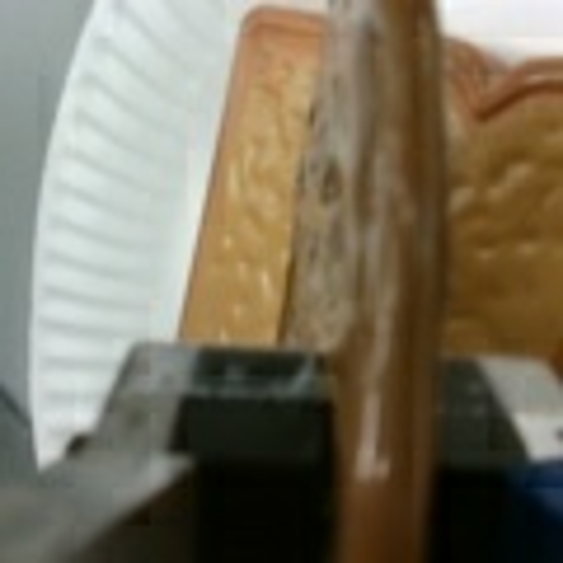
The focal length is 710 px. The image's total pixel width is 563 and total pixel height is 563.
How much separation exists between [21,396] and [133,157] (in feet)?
0.359

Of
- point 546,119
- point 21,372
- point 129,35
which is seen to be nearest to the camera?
point 546,119

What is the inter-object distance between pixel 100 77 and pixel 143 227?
34mm

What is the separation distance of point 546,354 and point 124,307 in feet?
0.369

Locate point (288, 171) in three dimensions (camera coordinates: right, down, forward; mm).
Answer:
(-3, -23, 124)

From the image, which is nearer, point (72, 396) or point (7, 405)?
point (72, 396)

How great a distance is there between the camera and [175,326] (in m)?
0.175

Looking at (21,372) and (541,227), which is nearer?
(541,227)

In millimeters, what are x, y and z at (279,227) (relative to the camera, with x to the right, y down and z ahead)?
(-5, -14, 126)

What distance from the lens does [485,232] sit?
0.319ft

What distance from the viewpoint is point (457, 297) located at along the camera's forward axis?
102 mm

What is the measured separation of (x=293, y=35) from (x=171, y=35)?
0.038 metres

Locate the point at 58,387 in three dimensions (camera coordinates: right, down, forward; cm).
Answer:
(-6.3, 2.1, 18.2)

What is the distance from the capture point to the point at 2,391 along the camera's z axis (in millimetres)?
242

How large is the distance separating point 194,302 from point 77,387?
56 mm

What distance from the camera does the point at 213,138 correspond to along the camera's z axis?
156 millimetres

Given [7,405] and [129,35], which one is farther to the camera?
[7,405]

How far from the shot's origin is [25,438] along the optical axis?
22.8cm

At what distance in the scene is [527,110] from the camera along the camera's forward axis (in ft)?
0.302

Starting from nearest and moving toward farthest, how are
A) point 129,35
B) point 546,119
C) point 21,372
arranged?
point 546,119 < point 129,35 < point 21,372

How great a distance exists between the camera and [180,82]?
0.500ft

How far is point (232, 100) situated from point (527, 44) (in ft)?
0.173

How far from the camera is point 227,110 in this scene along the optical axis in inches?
5.24
